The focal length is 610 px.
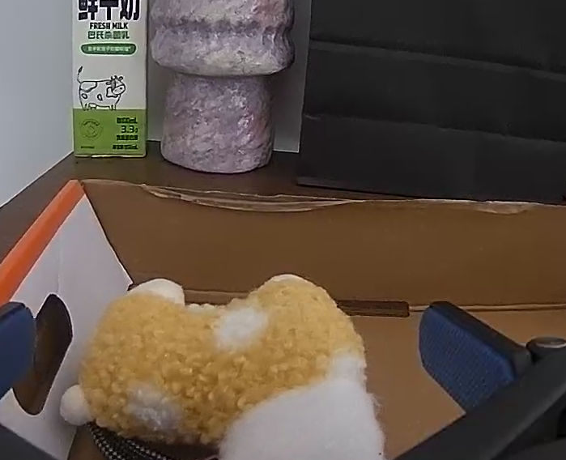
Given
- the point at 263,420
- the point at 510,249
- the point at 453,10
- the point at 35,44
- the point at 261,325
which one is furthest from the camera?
the point at 35,44

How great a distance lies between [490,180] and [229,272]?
29.6 centimetres

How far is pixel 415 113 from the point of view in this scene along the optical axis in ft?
1.689

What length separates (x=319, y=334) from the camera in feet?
0.668

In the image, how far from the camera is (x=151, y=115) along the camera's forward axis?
59.4 centimetres

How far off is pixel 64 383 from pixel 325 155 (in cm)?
34.9

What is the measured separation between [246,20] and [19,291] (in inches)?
13.54

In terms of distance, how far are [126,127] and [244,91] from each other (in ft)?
0.404

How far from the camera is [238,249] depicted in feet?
1.106

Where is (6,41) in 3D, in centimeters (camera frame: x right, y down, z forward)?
(-32.2, -21.6, 63.1)

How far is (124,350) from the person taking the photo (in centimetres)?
20.8

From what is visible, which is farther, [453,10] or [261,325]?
[453,10]

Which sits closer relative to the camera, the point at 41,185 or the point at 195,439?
the point at 195,439

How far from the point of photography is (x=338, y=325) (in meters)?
0.212

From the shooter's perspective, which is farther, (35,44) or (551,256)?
(35,44)

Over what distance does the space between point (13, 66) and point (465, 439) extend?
697 millimetres

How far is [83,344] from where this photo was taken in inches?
10.54

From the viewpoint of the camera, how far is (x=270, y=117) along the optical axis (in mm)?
574

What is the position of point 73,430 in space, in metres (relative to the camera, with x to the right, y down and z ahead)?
(-0.085, 0.086, 0.233)

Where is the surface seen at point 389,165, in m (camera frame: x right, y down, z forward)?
(0.096, -0.056, 0.533)

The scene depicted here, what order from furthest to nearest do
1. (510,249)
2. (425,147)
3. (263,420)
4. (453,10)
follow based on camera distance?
1. (425,147)
2. (453,10)
3. (510,249)
4. (263,420)

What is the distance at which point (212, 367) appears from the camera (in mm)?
198

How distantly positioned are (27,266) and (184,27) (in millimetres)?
322
